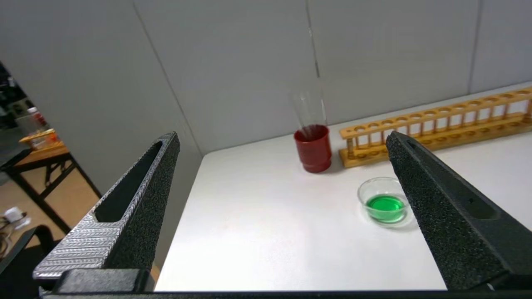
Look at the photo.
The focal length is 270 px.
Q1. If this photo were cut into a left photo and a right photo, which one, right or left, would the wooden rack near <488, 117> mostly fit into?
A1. Right.

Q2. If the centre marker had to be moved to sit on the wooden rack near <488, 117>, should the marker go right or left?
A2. Right.

